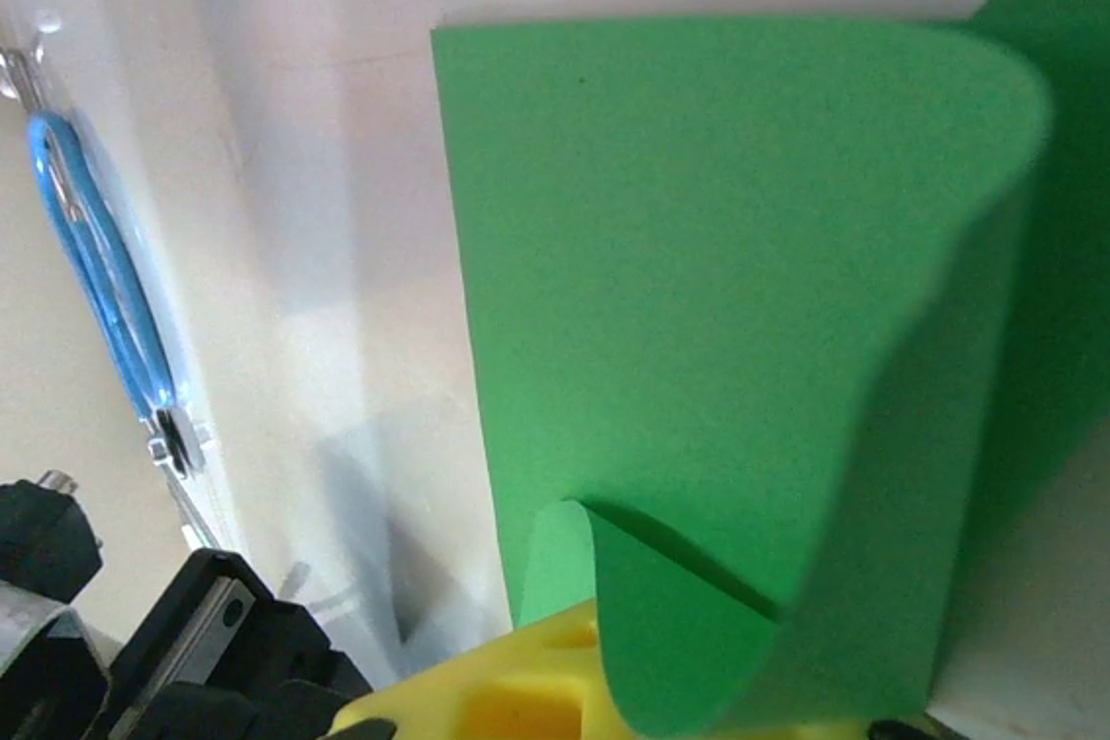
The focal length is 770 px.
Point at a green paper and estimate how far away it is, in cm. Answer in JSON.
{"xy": [737, 231], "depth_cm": 5.9}
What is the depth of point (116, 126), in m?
0.28
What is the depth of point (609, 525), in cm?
8.8
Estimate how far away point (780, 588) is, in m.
0.07
